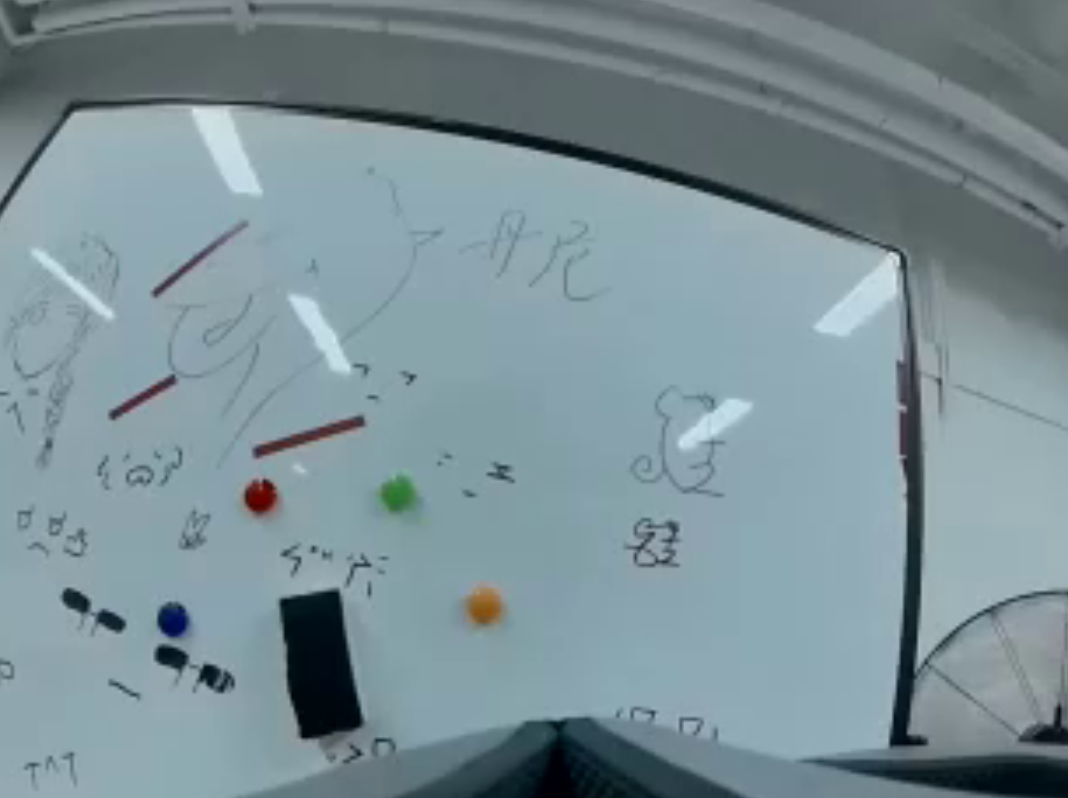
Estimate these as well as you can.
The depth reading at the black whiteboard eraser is 14.9 inches.
